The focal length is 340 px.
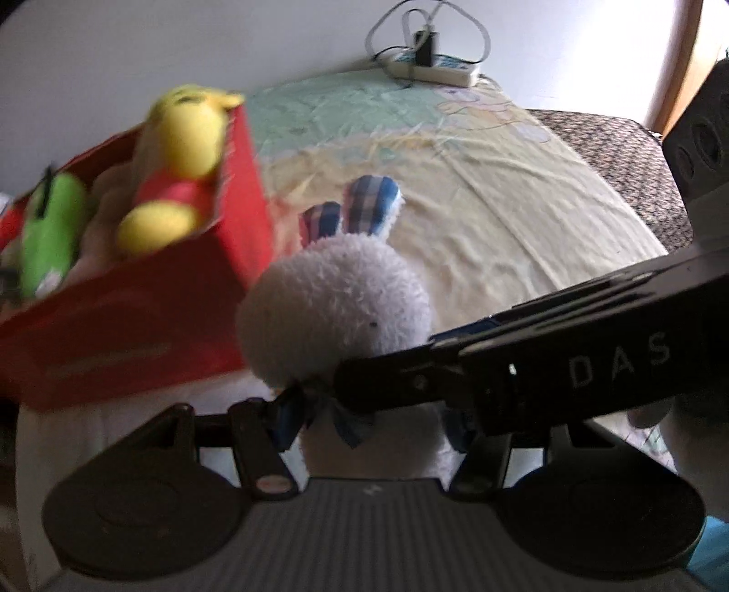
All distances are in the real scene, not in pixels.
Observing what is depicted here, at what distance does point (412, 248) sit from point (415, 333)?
187 millimetres

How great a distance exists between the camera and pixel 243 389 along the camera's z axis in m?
0.22

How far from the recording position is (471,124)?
0.42 metres

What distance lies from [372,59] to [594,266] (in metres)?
0.58

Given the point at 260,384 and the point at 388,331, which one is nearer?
the point at 388,331

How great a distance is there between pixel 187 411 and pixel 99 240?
0.557 feet

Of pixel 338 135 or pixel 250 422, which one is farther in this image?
pixel 338 135

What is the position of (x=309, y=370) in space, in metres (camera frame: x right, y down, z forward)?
(-0.021, 0.022, 0.105)

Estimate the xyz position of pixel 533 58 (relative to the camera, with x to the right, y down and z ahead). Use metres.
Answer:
(0.395, -0.607, 0.610)

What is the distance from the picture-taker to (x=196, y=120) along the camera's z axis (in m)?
0.15

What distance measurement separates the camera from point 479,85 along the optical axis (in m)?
0.52

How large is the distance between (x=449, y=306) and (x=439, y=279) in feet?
0.09

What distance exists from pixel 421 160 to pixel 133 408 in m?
0.38

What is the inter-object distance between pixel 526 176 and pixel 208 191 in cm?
34.1

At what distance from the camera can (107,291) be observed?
12.8 cm

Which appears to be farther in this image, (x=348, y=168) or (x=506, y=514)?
(x=348, y=168)

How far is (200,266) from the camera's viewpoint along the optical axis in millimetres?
141

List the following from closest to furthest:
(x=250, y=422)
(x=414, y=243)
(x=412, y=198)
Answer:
(x=250, y=422) → (x=414, y=243) → (x=412, y=198)

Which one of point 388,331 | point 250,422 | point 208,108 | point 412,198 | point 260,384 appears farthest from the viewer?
point 412,198

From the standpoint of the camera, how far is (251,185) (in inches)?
9.55

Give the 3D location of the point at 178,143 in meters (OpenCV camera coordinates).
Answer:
(-0.108, -0.088, 0.148)

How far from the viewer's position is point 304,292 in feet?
0.35

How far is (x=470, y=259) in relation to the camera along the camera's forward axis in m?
0.28
